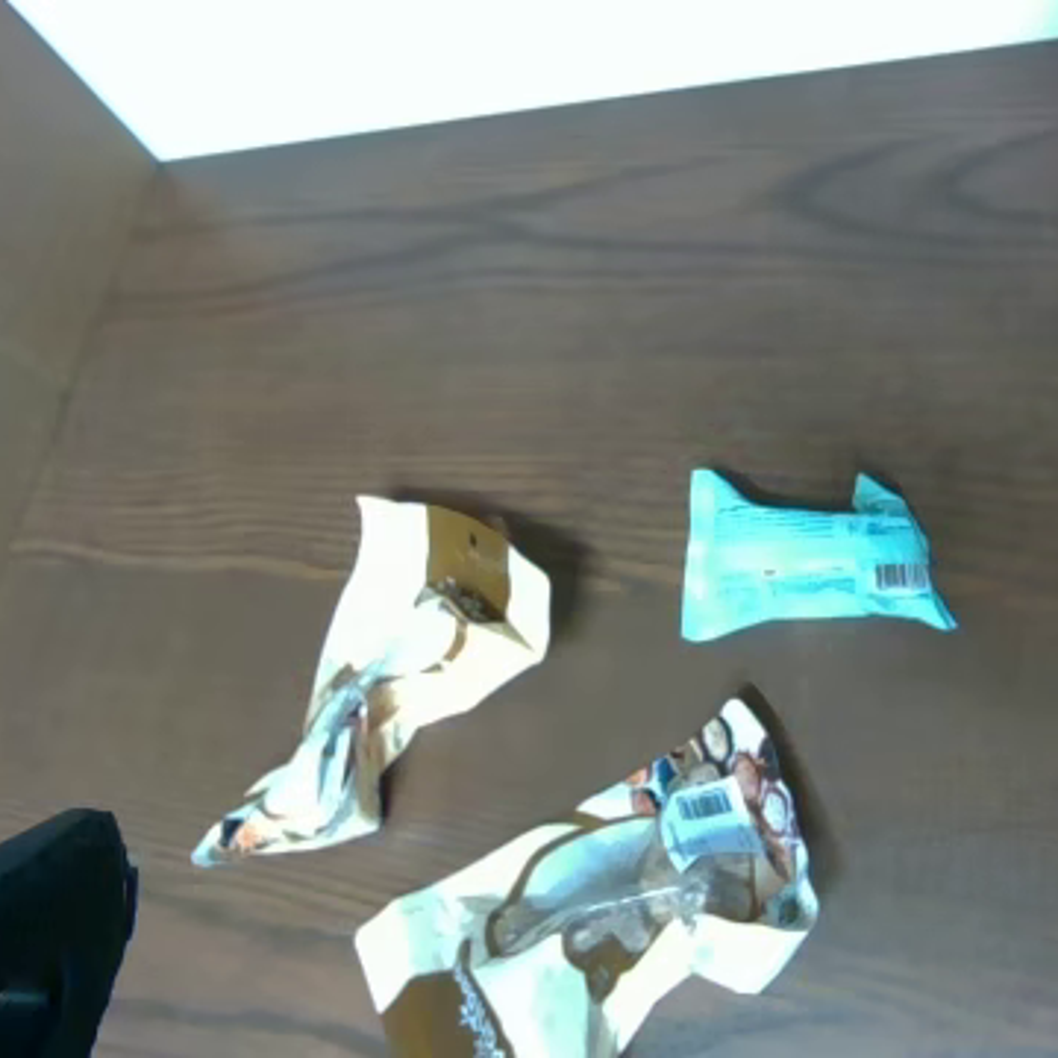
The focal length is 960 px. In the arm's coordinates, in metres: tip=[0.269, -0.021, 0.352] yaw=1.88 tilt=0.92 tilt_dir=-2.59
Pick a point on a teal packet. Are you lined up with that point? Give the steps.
Teal packet: at (786, 562)
Where the gripper would land if lowered straight down: (820, 939)
Offset right in the image ≈ 0.001 m
Offset up in the image ≈ 0.160 m
Image right, in the arm's axes = (cos(yaw), sin(yaw)) = (cos(1.88), sin(1.88)) = (-0.304, 0.953)
Image up, in the arm's axes = (-sin(yaw), cos(yaw)) = (-0.953, -0.304)
Move = offset right * image right + offset up * image up = 0.001 * (-0.304, 0.953) + 0.160 * (-0.953, -0.304) = (-0.153, -0.048) m
Goal = tip + move = (0.269, -0.021) + (-0.153, -0.048) = (0.116, -0.069) m
Distance to move = sqrt((-0.153)^2 + (-0.048)^2) = 0.160 m
Lined up (within 0.02 m)? 0.160 >= 0.02, so no
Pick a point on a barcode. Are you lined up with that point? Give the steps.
Barcode: at (897, 577)
Where the gripper would land if lowered straight down: (820, 939)
Offset right in the image ≈ 0.050 m
Offset up in the image ≈ 0.149 m
Image right, in the arm's axes = (cos(yaw), sin(yaw)) = (cos(1.88), sin(1.88)) = (-0.304, 0.953)
Image up, in the arm's axes = (-sin(yaw), cos(yaw)) = (-0.953, -0.304)
Move = offset right * image right + offset up * image up = 0.050 * (-0.304, 0.953) + 0.149 * (-0.953, -0.304) = (-0.157, 0.002) m
Goal = tip + move = (0.269, -0.021) + (-0.157, 0.002) = (0.112, -0.019) m
Distance to move = sqrt((-0.157)^2 + 0.002^2) = 0.157 m
Lined up (within 0.02 m)? 0.157 >= 0.02, so no
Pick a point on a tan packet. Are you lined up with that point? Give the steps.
Tan packet: at (439, 618)
Where the gripper would land if lowered straight down: (820, 939)
Offset right in the image ≈ -0.169 m
Offset up in the image ≈ 0.147 m
Image right, in the arm's axes = (cos(yaw), sin(yaw)) = (cos(1.88), sin(1.88)) = (-0.304, 0.953)
Image up, in the arm's axes = (-sin(yaw), cos(yaw)) = (-0.953, -0.304)
Move = offset right * image right + offset up * image up = -0.169 * (-0.304, 0.953) + 0.147 * (-0.953, -0.304) = (-0.089, -0.206) m
Goal = tip + move = (0.269, -0.021) + (-0.089, -0.206) = (0.180, -0.227) m
Distance to move = sqrt((-0.089)^2 + (-0.206)^2) = 0.224 m
Lined up (within 0.02 m)? 0.224 >= 0.02, so no
